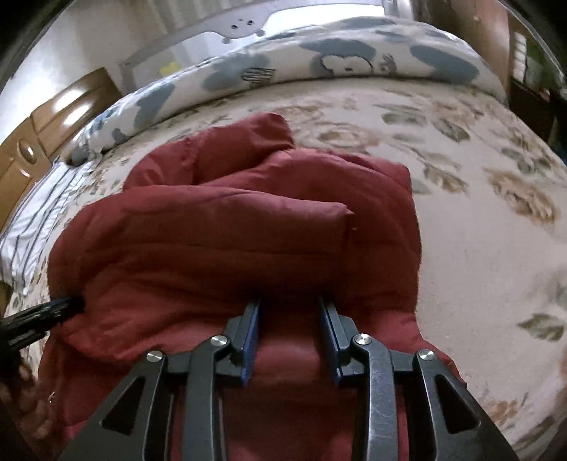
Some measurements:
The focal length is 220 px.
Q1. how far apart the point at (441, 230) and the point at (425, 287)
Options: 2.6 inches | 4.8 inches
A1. 2.6 inches

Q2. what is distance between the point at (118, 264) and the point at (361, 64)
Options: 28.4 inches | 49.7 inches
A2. 28.4 inches

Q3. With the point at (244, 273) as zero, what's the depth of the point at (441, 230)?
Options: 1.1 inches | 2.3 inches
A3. 2.3 inches

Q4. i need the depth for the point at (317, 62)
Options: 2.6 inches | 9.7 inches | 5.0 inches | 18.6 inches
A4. 18.6 inches

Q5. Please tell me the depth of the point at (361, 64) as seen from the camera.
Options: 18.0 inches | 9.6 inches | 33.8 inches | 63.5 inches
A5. 18.0 inches

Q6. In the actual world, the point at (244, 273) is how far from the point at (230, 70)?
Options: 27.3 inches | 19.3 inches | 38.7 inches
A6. 27.3 inches

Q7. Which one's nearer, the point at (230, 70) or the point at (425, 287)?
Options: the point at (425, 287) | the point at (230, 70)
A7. the point at (425, 287)

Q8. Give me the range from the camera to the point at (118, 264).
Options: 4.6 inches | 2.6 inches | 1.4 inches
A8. 4.6 inches

